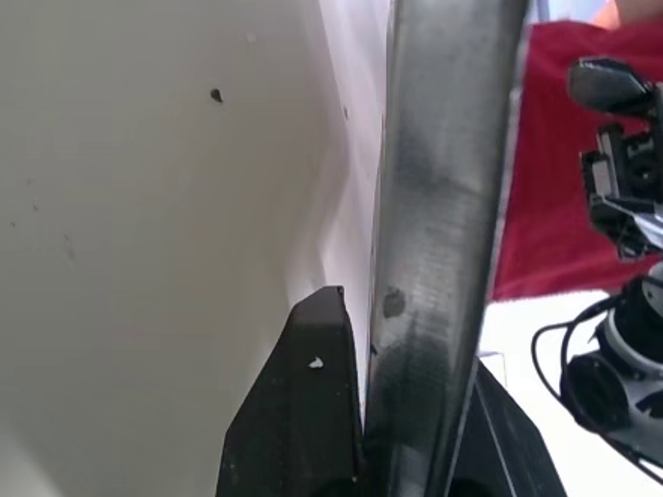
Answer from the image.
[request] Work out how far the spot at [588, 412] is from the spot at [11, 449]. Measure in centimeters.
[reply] 45.5
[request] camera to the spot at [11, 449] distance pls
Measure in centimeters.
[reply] 7.7
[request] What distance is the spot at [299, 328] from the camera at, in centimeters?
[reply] 8.3
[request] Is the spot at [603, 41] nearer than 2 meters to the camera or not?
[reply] yep
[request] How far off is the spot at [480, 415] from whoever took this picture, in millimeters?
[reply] 71
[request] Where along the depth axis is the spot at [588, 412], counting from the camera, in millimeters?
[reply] 454
